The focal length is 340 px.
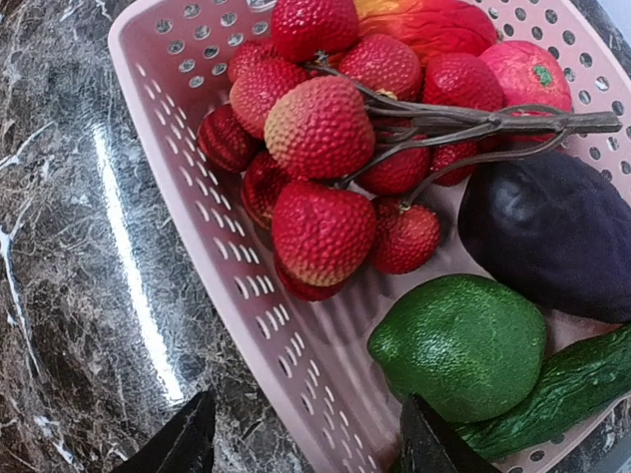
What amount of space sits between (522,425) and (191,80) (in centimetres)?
24.1

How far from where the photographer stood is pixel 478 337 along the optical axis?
0.112 metres

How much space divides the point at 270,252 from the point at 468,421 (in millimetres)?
126

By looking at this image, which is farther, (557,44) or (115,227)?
(115,227)

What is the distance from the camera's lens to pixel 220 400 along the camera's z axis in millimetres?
170

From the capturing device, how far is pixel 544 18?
13.1cm

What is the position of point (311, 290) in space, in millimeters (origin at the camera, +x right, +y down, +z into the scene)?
(-2, 24, 152)

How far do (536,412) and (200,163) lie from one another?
0.194 m

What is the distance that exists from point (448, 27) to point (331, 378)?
195 millimetres

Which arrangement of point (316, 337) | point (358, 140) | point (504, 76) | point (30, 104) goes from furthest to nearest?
point (30, 104) > point (316, 337) > point (504, 76) > point (358, 140)

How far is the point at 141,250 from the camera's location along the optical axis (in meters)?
0.182

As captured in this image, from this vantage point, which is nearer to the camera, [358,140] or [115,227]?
[358,140]

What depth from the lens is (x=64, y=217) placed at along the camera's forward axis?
18.5cm

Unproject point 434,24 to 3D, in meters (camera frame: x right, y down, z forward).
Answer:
(0.063, -0.111, 0.149)

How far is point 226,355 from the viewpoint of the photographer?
0.570 feet

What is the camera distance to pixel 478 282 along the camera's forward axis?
5.02 inches

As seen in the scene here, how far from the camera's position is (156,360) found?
0.173 metres

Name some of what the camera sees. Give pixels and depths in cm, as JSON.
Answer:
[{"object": "green cucumber", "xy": [562, 391], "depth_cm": 12.1}, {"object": "dark purple eggplant", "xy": [556, 237], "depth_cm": 11.3}]
